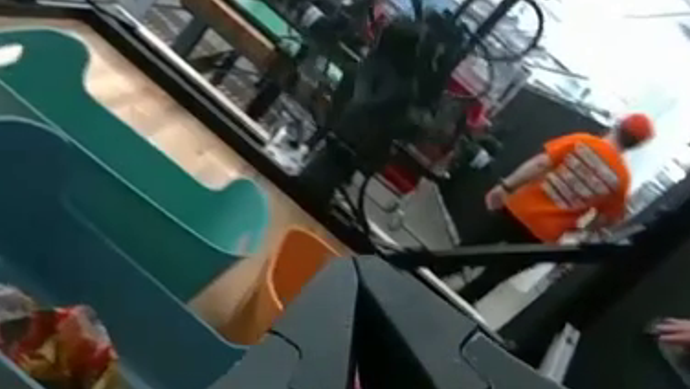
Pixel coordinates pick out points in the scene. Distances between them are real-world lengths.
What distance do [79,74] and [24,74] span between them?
0.130 ft

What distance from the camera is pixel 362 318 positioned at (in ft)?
0.286

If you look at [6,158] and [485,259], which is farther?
[485,259]

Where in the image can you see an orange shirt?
[573, 177]

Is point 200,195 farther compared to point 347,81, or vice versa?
point 347,81

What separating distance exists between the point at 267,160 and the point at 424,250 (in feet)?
0.766

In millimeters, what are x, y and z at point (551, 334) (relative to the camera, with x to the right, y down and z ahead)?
(267, 183, 797)

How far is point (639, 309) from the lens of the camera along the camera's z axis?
0.765 meters

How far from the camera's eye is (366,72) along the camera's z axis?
586 mm

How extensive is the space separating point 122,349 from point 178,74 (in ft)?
1.751

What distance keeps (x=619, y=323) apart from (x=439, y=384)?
2.611ft

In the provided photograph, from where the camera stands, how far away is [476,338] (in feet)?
0.243

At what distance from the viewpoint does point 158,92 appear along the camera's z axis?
713mm

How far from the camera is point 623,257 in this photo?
75.9cm

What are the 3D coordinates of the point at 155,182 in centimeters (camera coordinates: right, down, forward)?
(-14.8, -0.9, 45.2)

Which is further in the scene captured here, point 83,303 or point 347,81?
point 347,81

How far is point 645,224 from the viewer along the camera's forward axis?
0.758 m

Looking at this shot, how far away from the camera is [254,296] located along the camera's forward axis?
370 mm
